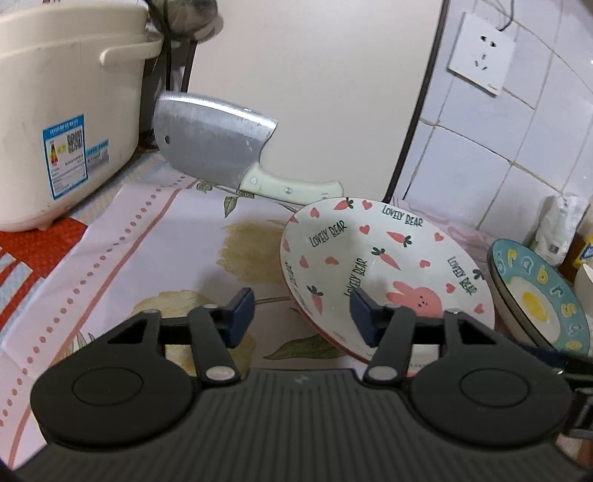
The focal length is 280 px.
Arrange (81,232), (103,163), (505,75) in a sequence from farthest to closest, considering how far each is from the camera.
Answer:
(505,75)
(103,163)
(81,232)

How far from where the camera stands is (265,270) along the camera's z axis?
0.22m

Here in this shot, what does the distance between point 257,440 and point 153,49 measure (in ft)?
1.10

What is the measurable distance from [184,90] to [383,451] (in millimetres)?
357

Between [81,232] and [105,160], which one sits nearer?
[81,232]

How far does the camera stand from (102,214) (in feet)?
0.71

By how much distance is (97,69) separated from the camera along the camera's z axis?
0.522 ft

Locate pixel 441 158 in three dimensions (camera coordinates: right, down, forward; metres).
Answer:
(0.199, -0.099, 0.343)

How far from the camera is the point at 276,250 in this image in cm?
24.3

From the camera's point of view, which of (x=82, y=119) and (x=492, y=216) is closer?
(x=82, y=119)

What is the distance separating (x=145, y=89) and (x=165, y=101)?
4.4 cm

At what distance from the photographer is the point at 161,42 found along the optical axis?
9.00 inches

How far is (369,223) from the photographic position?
28.7 centimetres

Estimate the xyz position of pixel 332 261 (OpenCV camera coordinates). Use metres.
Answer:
(0.030, 0.029, 0.242)

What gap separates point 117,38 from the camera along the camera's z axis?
0.16 m

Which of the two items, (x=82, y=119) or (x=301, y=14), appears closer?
(x=82, y=119)

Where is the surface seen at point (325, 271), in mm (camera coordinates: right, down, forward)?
(22, 35, 230)

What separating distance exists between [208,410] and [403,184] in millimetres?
383

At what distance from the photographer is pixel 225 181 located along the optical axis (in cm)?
30.8

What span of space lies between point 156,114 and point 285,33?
0.18 meters

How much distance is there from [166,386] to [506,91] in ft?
1.46

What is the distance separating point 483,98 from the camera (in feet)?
0.92

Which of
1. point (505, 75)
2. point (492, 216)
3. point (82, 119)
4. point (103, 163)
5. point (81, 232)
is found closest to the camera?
point (82, 119)
